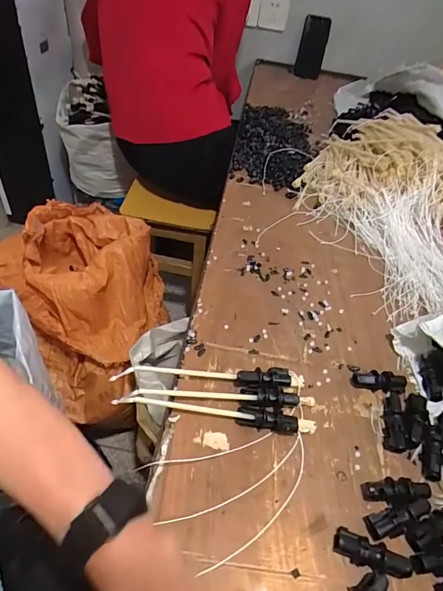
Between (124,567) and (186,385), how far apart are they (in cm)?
24.0

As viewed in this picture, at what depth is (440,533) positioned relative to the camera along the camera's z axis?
0.38 meters

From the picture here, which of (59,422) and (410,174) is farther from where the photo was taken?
(410,174)

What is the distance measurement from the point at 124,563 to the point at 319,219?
624 mm

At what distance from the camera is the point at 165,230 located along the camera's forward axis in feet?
3.36

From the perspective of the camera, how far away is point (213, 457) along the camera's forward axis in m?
0.41

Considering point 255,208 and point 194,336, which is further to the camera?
point 255,208

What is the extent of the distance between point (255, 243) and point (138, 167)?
500 mm

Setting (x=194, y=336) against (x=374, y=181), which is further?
(x=374, y=181)

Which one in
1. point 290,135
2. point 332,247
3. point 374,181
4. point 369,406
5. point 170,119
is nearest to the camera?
point 369,406

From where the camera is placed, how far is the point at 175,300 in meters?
1.47

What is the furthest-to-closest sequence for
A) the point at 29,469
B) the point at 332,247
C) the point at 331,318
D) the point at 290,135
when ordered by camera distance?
the point at 290,135
the point at 332,247
the point at 331,318
the point at 29,469

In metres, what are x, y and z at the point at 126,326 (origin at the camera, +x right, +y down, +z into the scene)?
(-0.204, 0.067, 0.854)

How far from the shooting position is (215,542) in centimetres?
36.3

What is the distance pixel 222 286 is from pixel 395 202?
377 millimetres

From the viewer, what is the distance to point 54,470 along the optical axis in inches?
10.35

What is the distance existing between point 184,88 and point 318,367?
2.406ft

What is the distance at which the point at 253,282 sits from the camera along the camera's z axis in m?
0.60

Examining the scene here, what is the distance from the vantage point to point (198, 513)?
14.77 inches

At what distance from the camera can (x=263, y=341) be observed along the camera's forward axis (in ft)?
1.73

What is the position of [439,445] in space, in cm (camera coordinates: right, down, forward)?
(24.2, 16.7, 44.2)

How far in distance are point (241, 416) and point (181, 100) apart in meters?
0.82

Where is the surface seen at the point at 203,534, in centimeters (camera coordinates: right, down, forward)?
(-1.7, 21.9, 36.5)
